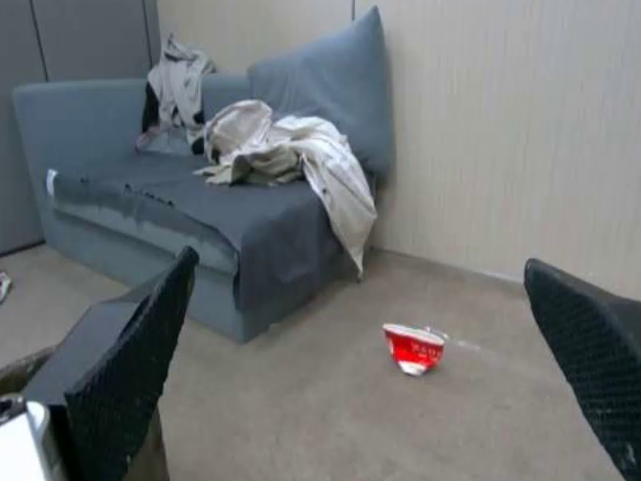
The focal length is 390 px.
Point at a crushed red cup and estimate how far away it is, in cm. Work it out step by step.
Pixel: (417, 349)
Opposite edges: (389, 346), (441, 356)
Apparent span = √((441 - 389)² + (356 - 346)²) = 53 px
Real span ≈ 13.4 cm
Distance from the camera = focal length · real span / apparent span = 390 · 13.4 / 53 = 98.6 cm
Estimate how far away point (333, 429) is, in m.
0.848
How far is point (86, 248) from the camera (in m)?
1.594
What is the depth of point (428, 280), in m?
1.419
